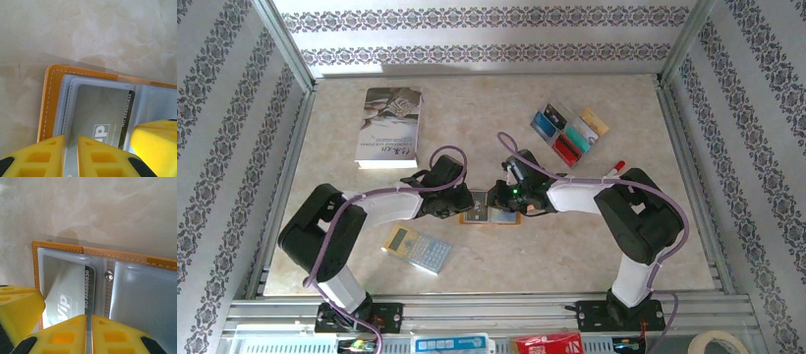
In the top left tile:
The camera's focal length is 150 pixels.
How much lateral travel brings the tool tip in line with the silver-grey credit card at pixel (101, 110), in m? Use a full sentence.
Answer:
For the fingers to line up with the silver-grey credit card at pixel (101, 110), the hand should shift 0.022 metres to the right.
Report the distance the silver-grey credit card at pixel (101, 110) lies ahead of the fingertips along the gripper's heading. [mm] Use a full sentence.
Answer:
Moving straight along its axis, the tool tip reaches the level of the silver-grey credit card at pixel (101, 110) after 19 millimetres.
